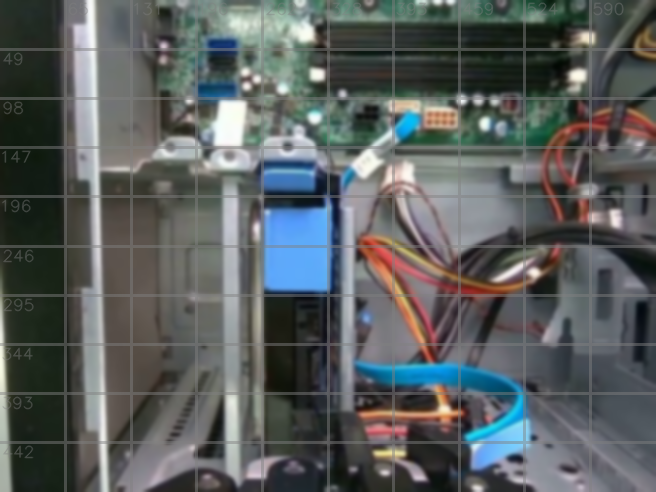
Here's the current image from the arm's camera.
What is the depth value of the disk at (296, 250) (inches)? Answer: Approximately 6.5 inches.
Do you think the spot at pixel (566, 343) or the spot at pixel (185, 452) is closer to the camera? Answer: The spot at pixel (185, 452).
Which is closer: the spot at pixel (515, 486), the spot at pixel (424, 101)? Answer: The spot at pixel (515, 486).
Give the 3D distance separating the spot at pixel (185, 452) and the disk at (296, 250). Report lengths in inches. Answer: Approximately 4.1 inches.
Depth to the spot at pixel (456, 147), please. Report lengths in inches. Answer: Approximately 12.2 inches.
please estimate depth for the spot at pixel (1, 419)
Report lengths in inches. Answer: Approximately 12.8 inches.
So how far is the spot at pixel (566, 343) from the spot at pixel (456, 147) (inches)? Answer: Approximately 5.6 inches.
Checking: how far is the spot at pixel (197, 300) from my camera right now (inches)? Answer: Approximately 12.6 inches.
